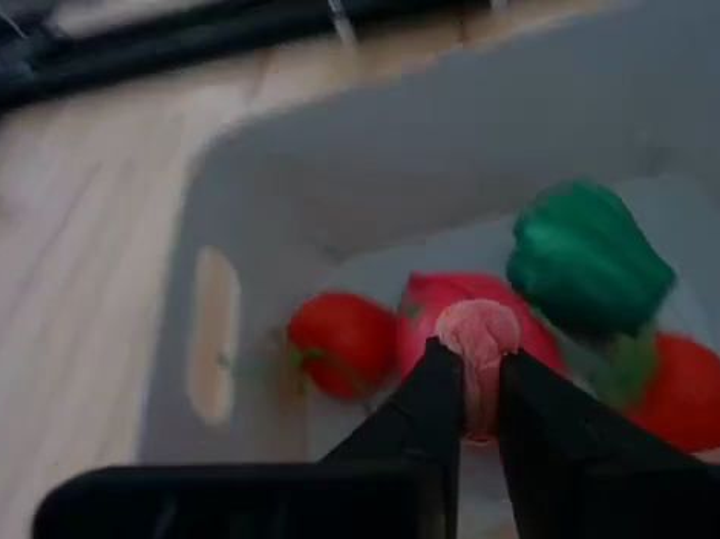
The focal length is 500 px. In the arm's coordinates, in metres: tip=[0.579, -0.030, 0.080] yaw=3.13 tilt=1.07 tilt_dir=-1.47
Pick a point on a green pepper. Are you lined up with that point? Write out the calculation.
Green pepper: pixel (587, 258)
Where the gripper would land if lowered straight down: (509, 479)
Offset right in the picture ≈ 0.034 m
Offset up in the picture ≈ 0.048 m
Picture right, in the arm's axes = (cos(yaw), sin(yaw)) = (cos(3.13), sin(3.13)) = (-1.000, 0.012)
Picture up, in the arm's axes = (-sin(yaw), cos(yaw)) = (-0.012, -1.000)
Move = offset right × picture right + offset up × picture up = 0.034 × (-1.000, 0.012) + 0.048 × (-0.012, -1.000) = (-0.035, -0.048) m
Target = tip + move = (0.579, -0.030) + (-0.035, -0.048) = (0.544, -0.078) m
Length of the move = √((-0.035)² + (-0.048)²) = 0.059 m
Lined up (within 0.02 m)? 0.059 ≥ 0.02, so no
